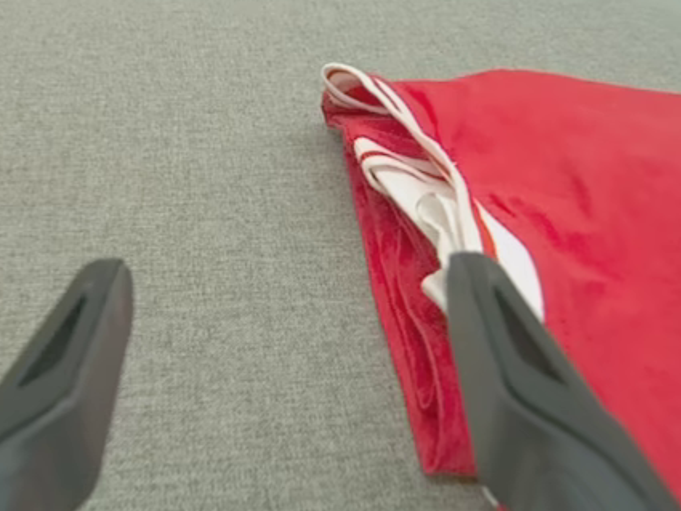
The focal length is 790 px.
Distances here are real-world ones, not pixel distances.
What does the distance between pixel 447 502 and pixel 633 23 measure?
1.015ft

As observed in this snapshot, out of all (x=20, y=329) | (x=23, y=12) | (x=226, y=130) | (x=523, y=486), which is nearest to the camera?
(x=523, y=486)

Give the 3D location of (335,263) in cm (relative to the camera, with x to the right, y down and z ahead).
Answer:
(-0.2, 0.2, 23.3)

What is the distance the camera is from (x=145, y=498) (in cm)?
17.4

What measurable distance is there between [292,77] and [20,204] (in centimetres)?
12.5

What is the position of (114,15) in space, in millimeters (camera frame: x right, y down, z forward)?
(-104, -111, 351)

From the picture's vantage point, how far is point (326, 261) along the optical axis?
0.23 m

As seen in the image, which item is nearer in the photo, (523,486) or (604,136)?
(523,486)

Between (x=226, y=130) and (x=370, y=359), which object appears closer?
(x=370, y=359)

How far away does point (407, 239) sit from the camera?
23.2 centimetres

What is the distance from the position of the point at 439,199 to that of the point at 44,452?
0.14 metres

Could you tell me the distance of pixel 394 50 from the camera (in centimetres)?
34.4

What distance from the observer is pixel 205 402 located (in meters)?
0.19

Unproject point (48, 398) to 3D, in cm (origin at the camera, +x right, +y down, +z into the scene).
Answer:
(-3.0, 1.5, 8.0)

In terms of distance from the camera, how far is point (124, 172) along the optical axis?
0.26 metres

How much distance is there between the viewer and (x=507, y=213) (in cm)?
21.5

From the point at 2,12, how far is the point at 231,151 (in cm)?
16.0

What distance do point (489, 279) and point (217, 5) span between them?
0.30 m

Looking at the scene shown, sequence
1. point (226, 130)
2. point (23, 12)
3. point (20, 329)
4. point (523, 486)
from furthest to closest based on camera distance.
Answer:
point (23, 12), point (226, 130), point (20, 329), point (523, 486)

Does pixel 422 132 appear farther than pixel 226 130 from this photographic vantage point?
No

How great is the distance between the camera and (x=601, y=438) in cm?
8.0

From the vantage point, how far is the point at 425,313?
20.7 centimetres

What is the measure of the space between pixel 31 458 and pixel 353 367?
0.14 metres
